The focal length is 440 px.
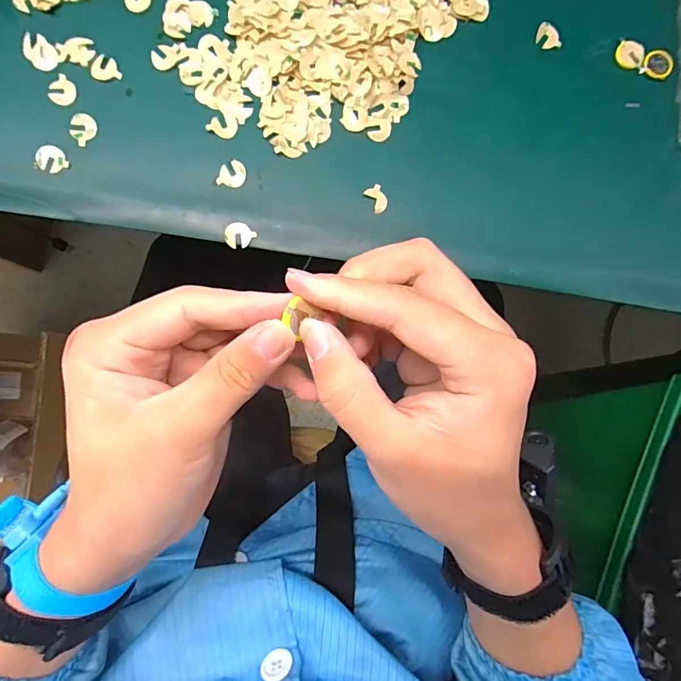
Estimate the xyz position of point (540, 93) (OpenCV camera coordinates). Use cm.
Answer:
(14.3, -17.6, 31.4)

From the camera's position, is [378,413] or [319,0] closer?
[378,413]

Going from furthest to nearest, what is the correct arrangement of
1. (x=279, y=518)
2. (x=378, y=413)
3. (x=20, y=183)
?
(x=279, y=518), (x=20, y=183), (x=378, y=413)

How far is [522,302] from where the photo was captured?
105.1 centimetres

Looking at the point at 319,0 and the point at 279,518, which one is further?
the point at 279,518

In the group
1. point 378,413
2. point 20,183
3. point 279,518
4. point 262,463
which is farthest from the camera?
point 262,463

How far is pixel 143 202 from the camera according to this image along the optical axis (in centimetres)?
29.8

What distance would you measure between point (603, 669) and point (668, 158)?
0.332 m

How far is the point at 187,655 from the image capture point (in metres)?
0.282

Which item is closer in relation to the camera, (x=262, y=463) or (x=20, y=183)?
(x=20, y=183)

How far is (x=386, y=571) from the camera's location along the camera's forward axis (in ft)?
1.140

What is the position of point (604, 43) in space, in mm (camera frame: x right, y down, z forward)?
(187, -210, 312)

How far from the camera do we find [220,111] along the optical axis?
300 mm

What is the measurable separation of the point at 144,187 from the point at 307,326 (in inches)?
7.71

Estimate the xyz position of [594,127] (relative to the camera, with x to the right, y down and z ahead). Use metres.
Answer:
(0.181, -0.152, 0.314)

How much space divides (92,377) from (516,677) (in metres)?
0.274

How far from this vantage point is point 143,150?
301 mm

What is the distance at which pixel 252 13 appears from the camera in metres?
0.302

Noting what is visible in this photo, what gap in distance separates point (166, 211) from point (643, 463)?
51.2 cm

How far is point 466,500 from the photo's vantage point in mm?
184

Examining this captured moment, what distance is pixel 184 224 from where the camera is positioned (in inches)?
11.64

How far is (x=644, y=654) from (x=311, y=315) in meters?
0.438

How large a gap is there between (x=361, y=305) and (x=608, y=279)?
0.228 metres
